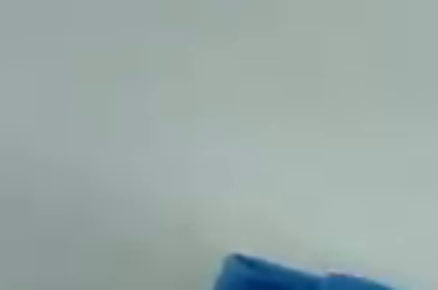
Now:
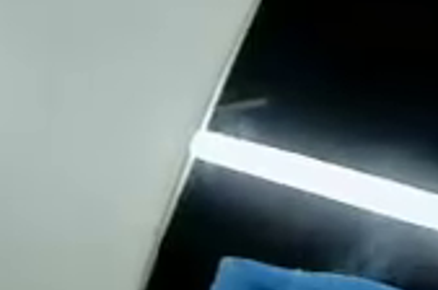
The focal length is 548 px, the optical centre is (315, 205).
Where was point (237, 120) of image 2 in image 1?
out of view
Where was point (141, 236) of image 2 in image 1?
out of view
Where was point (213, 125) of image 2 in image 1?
out of view
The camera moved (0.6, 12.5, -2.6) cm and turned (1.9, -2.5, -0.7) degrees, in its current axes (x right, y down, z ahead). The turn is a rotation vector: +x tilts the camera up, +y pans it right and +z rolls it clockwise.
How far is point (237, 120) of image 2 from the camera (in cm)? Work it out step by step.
In image 1: out of view, so can't triangulate
Estimated depth ≈ 16.5 cm
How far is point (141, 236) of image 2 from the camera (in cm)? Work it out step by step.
In image 1: out of view, so can't triangulate
Estimated depth ≈ 17.1 cm
